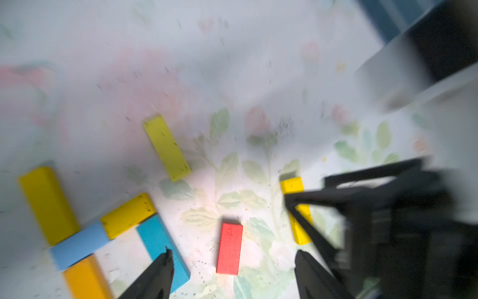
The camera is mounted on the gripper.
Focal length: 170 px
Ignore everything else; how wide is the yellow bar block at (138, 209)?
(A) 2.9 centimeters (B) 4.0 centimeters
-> A
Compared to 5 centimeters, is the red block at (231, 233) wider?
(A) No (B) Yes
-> A
